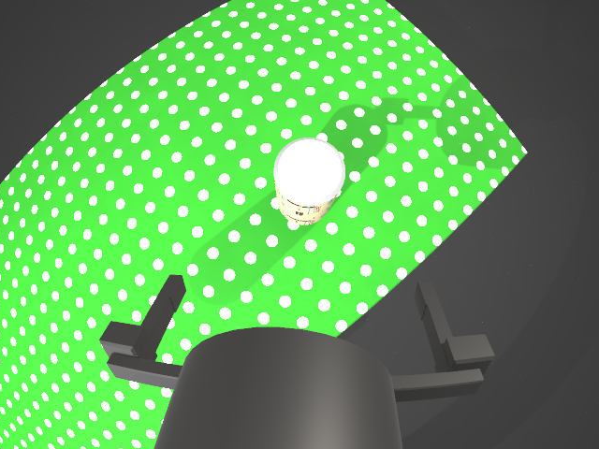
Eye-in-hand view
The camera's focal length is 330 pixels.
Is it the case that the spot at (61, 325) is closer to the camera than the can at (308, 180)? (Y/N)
N.
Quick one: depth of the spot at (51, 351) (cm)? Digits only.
36.6
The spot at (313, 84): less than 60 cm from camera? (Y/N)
Y.
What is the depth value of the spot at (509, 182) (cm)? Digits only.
115.2
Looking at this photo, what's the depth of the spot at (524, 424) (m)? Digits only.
0.991
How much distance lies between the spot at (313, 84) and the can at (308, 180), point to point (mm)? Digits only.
219
